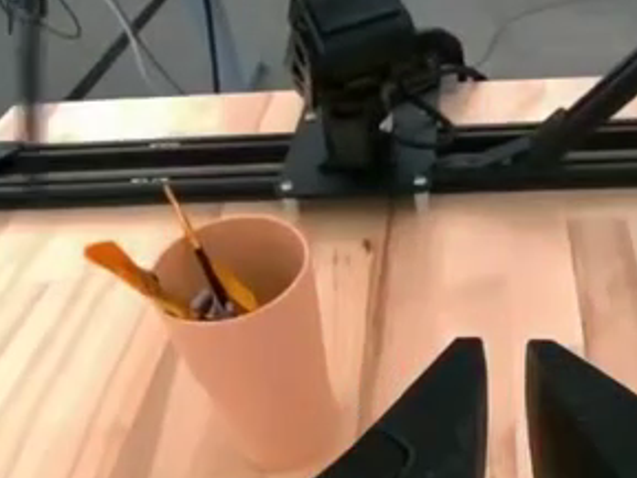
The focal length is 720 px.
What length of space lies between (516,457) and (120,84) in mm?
2698

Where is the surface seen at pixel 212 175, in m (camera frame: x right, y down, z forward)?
(-0.086, -0.054, 0.629)

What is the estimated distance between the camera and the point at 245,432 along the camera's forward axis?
0.39m

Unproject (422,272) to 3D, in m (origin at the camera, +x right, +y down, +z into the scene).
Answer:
(0.075, 0.024, 0.508)

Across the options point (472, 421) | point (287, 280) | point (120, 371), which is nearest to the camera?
point (472, 421)

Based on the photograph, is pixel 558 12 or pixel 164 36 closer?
pixel 558 12

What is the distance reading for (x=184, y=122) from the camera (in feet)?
2.38

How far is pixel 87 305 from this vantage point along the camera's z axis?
55.0 cm

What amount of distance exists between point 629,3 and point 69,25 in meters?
2.39

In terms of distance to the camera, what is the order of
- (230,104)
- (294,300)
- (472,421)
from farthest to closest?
(230,104) > (294,300) > (472,421)

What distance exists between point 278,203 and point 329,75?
13.1 centimetres

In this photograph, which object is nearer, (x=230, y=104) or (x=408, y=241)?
(x=408, y=241)

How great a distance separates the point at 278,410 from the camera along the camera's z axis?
37.5 cm

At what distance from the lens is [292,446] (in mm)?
397

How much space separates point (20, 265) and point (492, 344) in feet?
1.24

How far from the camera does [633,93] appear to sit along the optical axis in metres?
0.49

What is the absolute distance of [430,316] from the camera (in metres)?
0.47

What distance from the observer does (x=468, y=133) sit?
59.5cm

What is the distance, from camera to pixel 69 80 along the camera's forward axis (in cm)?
293.4

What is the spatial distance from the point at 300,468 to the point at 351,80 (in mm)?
279

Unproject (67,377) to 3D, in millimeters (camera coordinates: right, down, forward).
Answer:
(-161, 91, 498)

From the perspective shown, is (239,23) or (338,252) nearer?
(338,252)

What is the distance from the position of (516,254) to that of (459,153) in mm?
123
